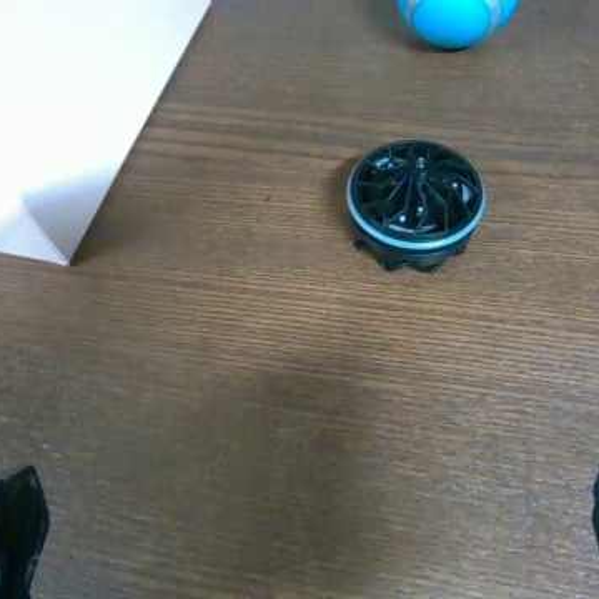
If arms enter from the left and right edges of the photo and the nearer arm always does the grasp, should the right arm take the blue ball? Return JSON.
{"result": "yes"}

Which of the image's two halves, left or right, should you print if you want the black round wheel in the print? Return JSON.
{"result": "right"}

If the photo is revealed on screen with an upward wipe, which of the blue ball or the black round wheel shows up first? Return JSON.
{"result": "the black round wheel"}

